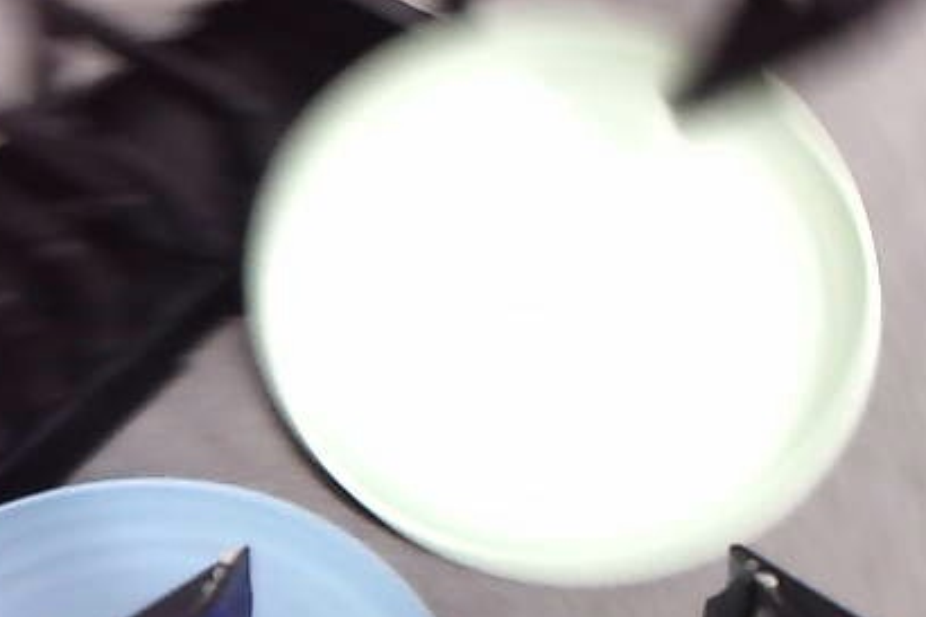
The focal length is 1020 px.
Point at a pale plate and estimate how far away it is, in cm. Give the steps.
Pixel: (565, 324)
Opposite edges: (271, 168), (853, 428)
Apparent span = sqrt((853 - 271)^2 + (428 - 168)^2) = 637 px
Physical span ≈ 21.6 cm
Depth = focal length * physical span / apparent span = 1020 * 21.6 / 637 = 34.6 cm
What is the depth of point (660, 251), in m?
0.379
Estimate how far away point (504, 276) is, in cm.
37.3
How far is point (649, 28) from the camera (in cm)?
45.7
